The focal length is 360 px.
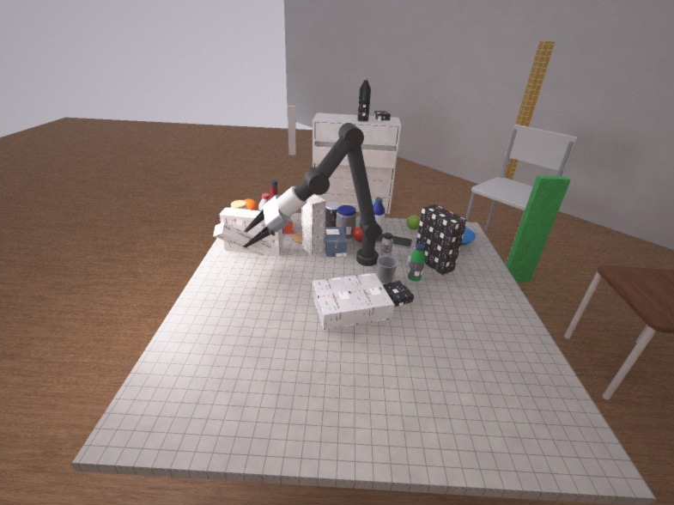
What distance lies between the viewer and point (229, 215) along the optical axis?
130.7cm

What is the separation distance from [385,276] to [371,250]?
0.132 meters

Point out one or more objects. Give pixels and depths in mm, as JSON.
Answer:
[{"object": "box", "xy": [313, 225], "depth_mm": 1323}, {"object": "jar", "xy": [346, 219], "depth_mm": 1450}]

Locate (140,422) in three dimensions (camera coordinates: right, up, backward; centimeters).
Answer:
(-42.8, -37.0, -78.8)

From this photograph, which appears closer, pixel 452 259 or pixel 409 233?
pixel 452 259

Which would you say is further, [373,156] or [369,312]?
[373,156]

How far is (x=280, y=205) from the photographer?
1.079 m

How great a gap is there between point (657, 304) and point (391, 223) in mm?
1151

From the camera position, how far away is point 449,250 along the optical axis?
49.35 inches

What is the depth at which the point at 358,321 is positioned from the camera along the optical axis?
3.502 ft

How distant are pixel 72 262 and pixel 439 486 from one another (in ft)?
8.513

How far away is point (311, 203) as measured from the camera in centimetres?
127.6

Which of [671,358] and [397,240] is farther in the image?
[671,358]

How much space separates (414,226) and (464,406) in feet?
2.822

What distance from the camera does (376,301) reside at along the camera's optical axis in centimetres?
107.5

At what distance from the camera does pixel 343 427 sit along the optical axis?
797 mm

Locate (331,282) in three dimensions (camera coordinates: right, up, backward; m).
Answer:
(-0.016, -0.097, -1.146)

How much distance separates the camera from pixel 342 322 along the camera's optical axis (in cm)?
105.2
